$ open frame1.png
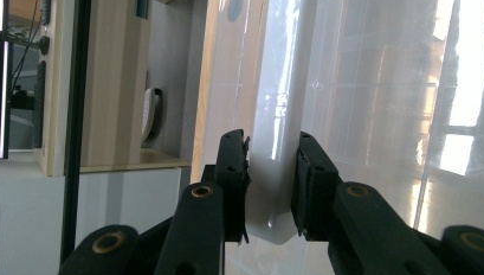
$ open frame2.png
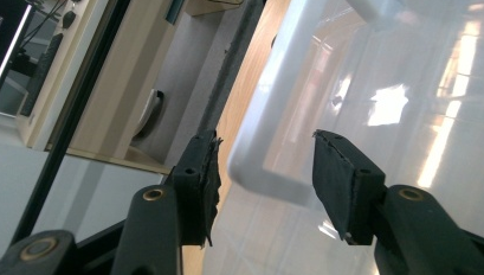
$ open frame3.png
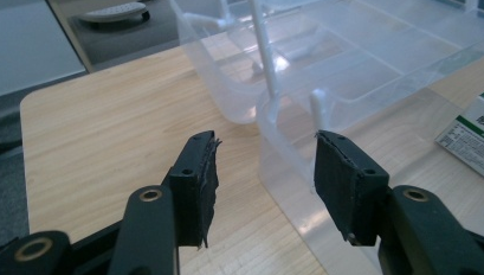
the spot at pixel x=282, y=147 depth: 0.20 m
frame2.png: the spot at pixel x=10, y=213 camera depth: 1.07 m
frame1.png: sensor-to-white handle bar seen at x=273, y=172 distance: 0.10 m
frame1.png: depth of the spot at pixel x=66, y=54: 1.12 m
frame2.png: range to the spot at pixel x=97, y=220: 1.32 m
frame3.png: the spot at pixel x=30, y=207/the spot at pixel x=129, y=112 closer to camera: the spot at pixel x=30, y=207
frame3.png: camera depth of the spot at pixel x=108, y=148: 0.32 m
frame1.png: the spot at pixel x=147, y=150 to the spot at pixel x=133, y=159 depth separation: 0.58 m
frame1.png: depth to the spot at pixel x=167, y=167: 1.51 m
